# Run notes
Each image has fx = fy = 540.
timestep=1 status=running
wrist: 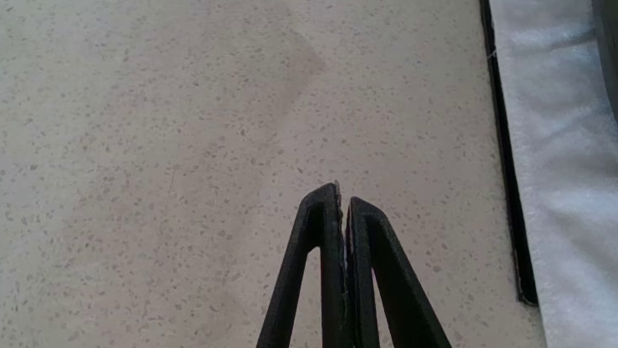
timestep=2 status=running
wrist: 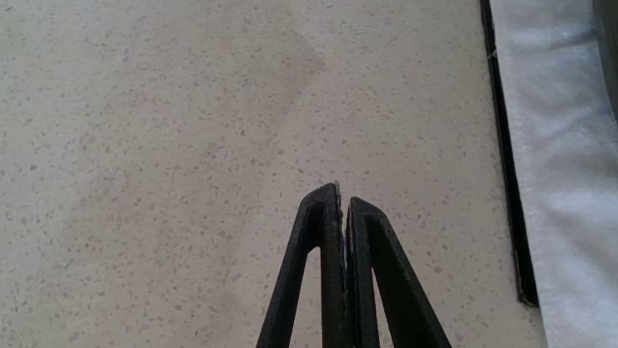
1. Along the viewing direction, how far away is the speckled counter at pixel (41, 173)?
The distance between the lens and the speckled counter at pixel (41, 173) is 309 millimeters.
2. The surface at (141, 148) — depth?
The depth of the surface at (141, 148) is 324 millimeters.
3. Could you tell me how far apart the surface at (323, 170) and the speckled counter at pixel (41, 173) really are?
The speckled counter at pixel (41, 173) lies at a distance from the surface at (323, 170) of about 164 millimeters.
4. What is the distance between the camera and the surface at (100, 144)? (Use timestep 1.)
The camera is separated from the surface at (100, 144) by 324 millimeters.
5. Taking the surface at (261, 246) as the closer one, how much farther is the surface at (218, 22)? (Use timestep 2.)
Along the depth axis, the surface at (218, 22) lies beyond the surface at (261, 246) by 98 millimeters.
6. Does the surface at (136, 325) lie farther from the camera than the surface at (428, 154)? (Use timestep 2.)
no
